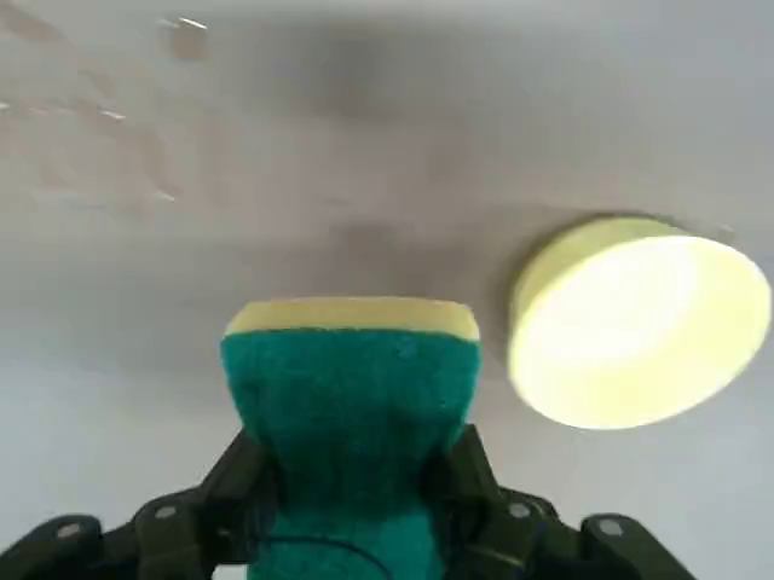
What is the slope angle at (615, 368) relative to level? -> 60 deg
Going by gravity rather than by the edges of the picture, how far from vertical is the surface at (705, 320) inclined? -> 13 deg
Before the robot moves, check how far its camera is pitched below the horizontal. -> 56 deg
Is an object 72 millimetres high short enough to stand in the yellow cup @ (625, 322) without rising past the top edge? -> no
